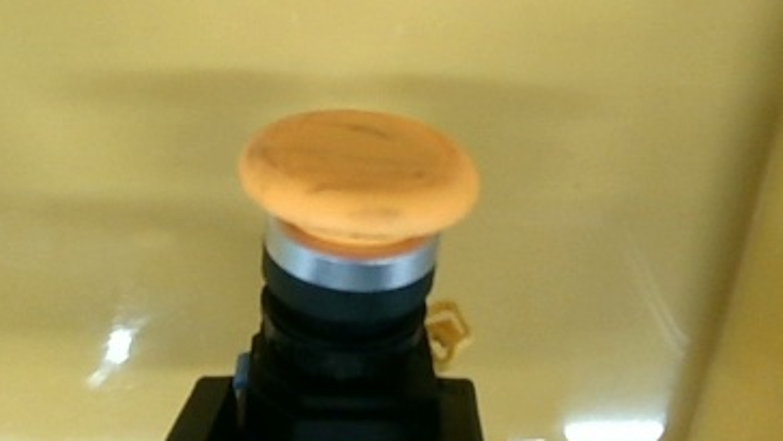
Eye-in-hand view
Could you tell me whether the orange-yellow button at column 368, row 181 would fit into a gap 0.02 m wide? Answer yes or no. No
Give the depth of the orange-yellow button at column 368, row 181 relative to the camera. Roughly 13.0 cm from the viewpoint.
